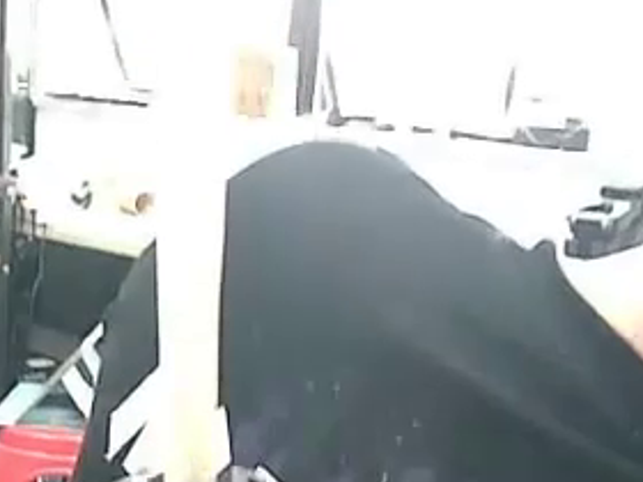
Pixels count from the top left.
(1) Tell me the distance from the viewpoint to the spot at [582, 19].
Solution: 1.951m
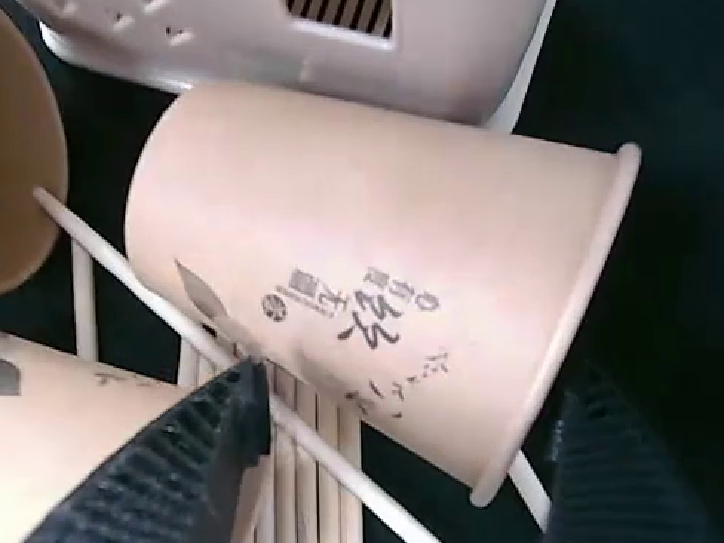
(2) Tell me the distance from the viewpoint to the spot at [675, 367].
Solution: 0.172m
